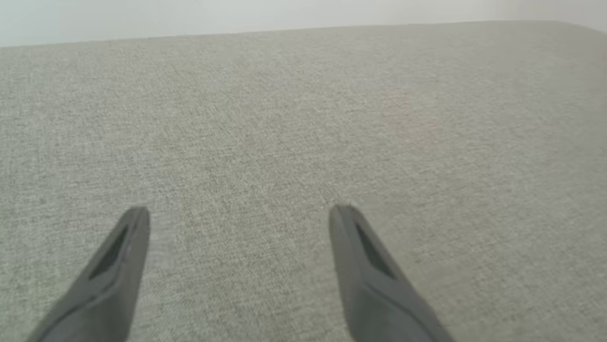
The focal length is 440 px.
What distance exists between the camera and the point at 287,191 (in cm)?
19.1

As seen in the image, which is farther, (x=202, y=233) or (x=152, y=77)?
(x=152, y=77)

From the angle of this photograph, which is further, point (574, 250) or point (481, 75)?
point (481, 75)

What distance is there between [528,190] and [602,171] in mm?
56

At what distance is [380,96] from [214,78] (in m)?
0.10

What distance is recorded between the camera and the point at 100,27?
18.93 inches

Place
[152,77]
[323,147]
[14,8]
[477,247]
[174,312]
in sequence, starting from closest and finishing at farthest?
[174,312], [477,247], [323,147], [152,77], [14,8]

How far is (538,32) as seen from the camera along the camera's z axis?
19.11 inches

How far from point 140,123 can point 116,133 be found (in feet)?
0.05

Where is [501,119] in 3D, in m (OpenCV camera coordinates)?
(0.116, -0.030, 0.283)

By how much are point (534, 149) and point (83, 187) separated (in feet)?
0.77

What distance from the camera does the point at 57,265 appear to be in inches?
5.38

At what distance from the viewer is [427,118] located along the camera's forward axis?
269mm

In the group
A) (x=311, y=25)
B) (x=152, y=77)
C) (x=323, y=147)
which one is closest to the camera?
(x=323, y=147)

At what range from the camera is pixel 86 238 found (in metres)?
0.15

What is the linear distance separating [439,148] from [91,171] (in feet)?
0.57

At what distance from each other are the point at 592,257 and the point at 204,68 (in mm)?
231

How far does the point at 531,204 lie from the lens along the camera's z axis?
217 millimetres

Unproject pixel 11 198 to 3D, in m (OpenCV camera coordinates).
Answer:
(-0.115, 0.010, 0.157)

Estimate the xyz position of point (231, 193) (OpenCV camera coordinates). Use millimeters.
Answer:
(-30, 9, 183)

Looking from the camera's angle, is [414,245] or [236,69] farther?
[236,69]

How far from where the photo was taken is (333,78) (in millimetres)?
300

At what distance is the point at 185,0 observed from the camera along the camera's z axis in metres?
0.52
